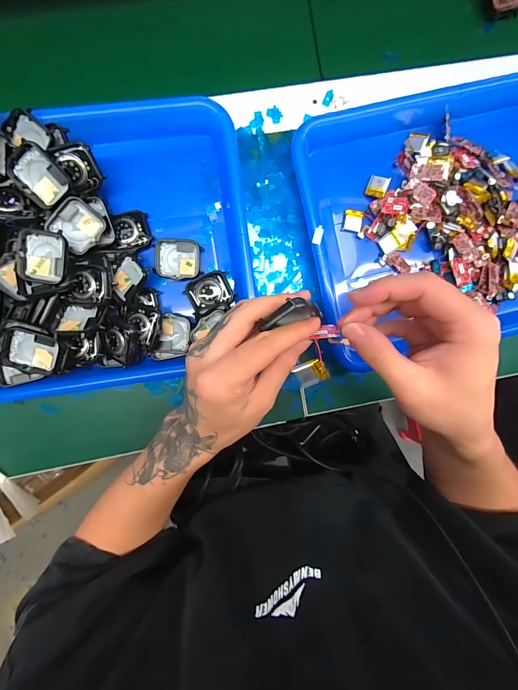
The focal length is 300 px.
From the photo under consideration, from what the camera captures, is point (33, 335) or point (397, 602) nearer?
point (397, 602)

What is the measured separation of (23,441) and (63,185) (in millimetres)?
263

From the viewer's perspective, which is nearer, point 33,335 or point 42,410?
point 33,335

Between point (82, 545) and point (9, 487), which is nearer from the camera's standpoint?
point (82, 545)

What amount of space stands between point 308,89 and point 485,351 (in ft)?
0.989

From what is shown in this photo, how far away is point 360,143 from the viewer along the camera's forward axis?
1.005ft

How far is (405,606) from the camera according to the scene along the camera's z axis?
0.677 ft

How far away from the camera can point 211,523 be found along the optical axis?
30.1 centimetres

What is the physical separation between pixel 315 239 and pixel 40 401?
1.076ft

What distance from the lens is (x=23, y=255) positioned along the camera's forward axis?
24.9cm

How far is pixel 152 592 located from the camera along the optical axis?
248 millimetres

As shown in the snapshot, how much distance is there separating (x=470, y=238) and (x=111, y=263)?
0.357m

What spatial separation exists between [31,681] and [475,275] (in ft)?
1.625

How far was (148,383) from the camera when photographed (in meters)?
0.316

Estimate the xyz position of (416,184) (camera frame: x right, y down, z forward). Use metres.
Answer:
(0.156, -0.159, 0.295)

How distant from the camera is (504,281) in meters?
0.317

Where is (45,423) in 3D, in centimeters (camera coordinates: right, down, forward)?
(-22.9, 8.4, 31.8)

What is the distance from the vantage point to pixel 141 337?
0.283 metres

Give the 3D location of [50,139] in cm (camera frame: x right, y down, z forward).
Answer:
(-17.7, -17.4, 25.1)

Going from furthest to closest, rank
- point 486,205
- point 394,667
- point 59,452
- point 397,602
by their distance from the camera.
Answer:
1. point 59,452
2. point 486,205
3. point 397,602
4. point 394,667

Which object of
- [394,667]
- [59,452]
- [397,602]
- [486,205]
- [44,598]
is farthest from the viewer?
[59,452]

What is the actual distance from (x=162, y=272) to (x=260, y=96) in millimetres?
201

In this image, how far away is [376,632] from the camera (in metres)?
0.193
